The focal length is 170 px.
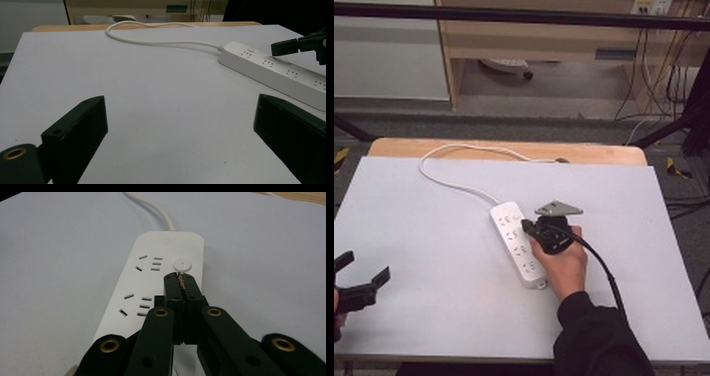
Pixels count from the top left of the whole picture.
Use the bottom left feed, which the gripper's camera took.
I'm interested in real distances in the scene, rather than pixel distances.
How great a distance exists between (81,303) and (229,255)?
0.166 m

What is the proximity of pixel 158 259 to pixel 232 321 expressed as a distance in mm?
95

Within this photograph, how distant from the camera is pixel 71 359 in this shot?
13.2cm

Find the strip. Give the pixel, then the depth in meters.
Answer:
(154, 280), 0.134 meters

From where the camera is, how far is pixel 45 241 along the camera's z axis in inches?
9.80

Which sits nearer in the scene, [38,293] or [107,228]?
[38,293]

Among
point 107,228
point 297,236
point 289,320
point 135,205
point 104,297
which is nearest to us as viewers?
point 289,320

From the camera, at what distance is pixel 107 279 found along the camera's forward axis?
0.606ft

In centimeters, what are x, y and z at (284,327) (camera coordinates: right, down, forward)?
(9.6, 3.4, 13.0)

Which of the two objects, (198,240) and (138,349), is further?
(198,240)

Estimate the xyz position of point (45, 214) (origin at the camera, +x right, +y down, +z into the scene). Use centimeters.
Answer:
(-22.0, -13.0, 31.0)

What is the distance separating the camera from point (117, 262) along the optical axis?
0.199 meters

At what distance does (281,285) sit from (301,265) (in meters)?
0.036

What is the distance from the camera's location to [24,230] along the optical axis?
0.277 m

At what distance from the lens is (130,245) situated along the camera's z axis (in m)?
0.219

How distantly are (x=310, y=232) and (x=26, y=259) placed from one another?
0.363 meters

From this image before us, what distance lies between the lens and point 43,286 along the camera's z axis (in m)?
0.188

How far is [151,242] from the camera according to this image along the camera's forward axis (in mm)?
165
